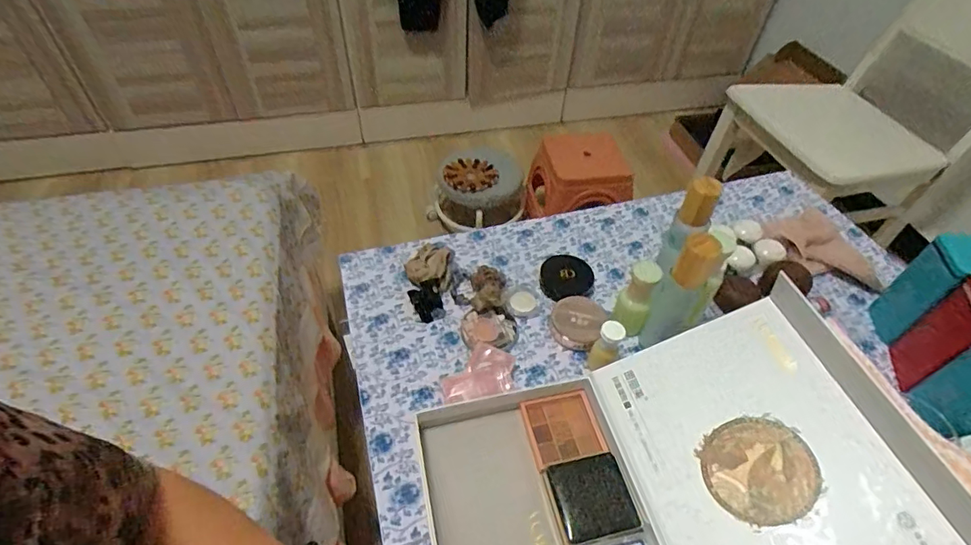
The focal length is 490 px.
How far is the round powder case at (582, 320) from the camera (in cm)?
61.3
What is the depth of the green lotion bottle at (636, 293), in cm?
58.2
